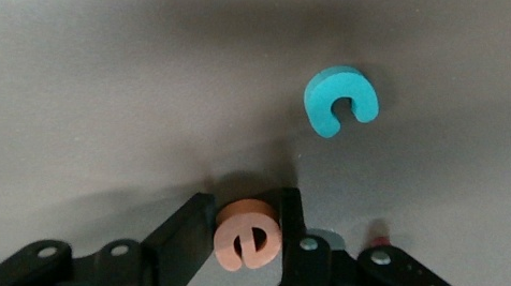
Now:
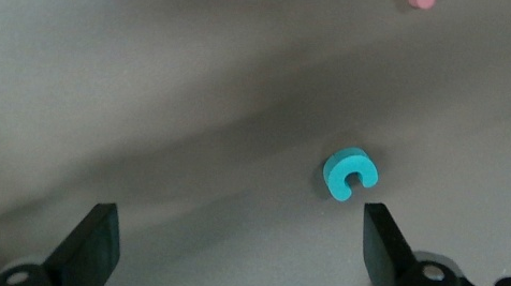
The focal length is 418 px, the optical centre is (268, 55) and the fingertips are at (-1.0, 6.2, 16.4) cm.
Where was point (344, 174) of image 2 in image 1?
[330, 99]
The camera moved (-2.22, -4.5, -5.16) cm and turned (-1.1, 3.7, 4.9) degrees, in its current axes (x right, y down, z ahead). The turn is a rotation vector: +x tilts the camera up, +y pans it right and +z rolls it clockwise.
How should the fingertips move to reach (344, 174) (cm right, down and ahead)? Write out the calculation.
In image 1: (330, 99)
Lens distortion: small
Corrected for the turn = (330, 99) rotated by (1.1, -3.7, -4.9) degrees = (306, 86)
Parallax in y = 86 - 174 = -88 px
Pixels from centre = 86 - 55 = 31 px
Depth = (focal length * move down - pixels from centre * move ahead) / parallax = (418 * (-4.5) - 31 * (-5.16)) / (-88) = (-1881 - (-159.96)) / (-88) = -1721.04 / (-88) = 19.6 cm
Right of the camera = (x - centre x) * depth / focal length = (344 - 268) * 19.6 / 418 = 3.6 cm
Down from the camera = (y - centre y) * depth / focal length = (174 - 55) * 19.6 / 418 = 5.6 cm
From the fingertips = (right, down, depth) - fingertips = (3.6, 5.6, 19.6) - (-1.0, 6.2, 16.4) = (4.6, -0.6, 3.2) cm
Between the fingers? no
